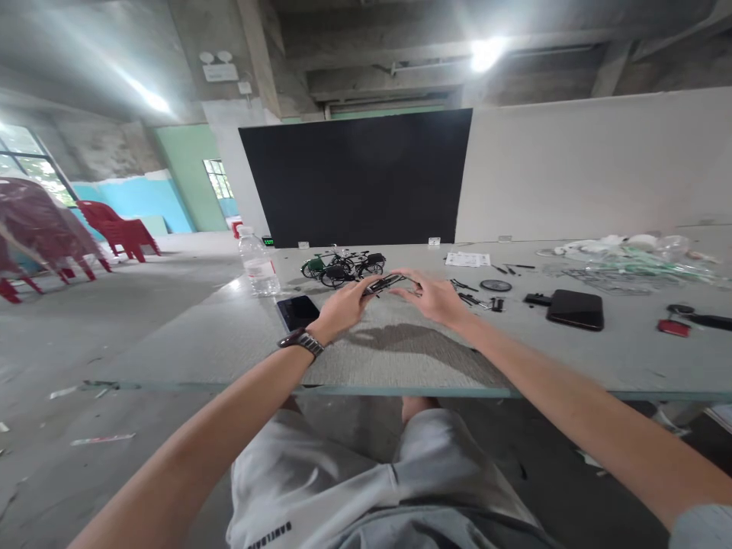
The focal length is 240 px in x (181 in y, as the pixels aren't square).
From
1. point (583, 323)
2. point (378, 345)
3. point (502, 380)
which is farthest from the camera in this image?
point (583, 323)

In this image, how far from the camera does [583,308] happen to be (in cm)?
48.2

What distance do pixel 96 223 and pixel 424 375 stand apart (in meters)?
4.857

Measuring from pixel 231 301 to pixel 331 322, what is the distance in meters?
0.334

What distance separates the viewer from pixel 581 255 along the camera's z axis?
77.9 cm

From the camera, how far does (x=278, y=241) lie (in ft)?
3.364

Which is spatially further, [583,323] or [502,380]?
[583,323]

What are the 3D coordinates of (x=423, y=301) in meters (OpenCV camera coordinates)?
(0.090, 0.056, 0.381)

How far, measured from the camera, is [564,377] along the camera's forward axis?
0.285m

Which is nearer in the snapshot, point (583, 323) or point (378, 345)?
point (378, 345)

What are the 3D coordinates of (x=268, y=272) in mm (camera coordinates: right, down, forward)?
(-241, -6, 570)

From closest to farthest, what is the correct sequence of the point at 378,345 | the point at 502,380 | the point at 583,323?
the point at 502,380, the point at 378,345, the point at 583,323

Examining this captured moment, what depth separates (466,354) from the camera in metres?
0.373

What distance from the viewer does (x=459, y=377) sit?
330 mm

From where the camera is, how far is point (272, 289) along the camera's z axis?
611mm

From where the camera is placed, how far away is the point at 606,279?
2.033 ft

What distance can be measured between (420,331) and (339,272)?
0.905 feet

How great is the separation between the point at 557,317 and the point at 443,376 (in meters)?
0.292

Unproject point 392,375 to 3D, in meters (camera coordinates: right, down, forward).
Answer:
(0.036, 0.186, 0.335)

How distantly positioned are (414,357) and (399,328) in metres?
0.079

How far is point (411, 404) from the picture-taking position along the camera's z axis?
2.397 ft

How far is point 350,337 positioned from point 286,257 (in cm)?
64.3
